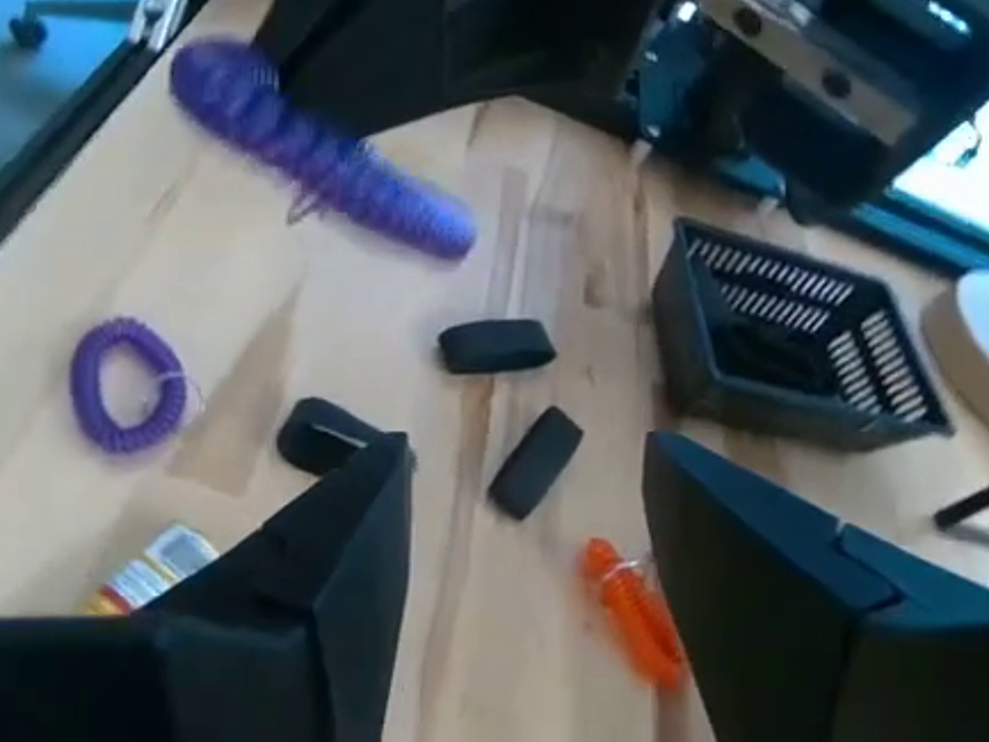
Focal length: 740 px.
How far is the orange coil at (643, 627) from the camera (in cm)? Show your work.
True size ~ 6.9 cm
Endpoints: (591, 538), (679, 688)
Size in the image = sqrt((679 - 591)**2 + (688 - 538)**2) = 174 px
Depth = focal length * true size / size in the image = 740 * 6.9 / 174 = 29.3 cm
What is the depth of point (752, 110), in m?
0.17
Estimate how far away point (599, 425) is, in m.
0.38
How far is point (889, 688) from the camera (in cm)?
5.5
